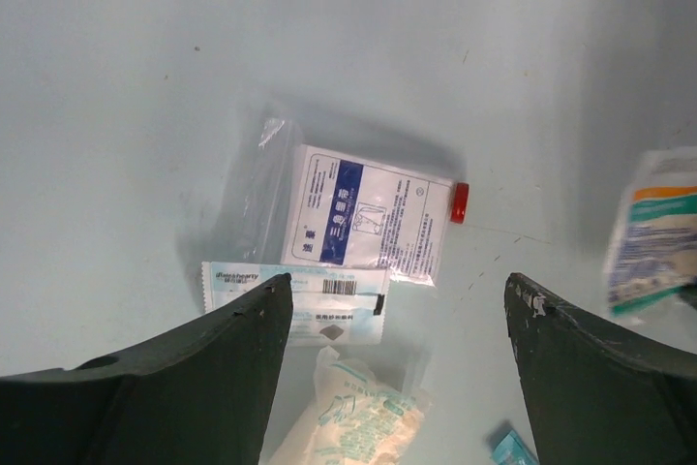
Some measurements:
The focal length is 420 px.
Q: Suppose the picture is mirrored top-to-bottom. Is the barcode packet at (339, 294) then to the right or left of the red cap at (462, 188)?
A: left
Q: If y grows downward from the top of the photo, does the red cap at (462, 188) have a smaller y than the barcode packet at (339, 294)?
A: yes
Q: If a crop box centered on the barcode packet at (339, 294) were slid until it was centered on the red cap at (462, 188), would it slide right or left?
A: right
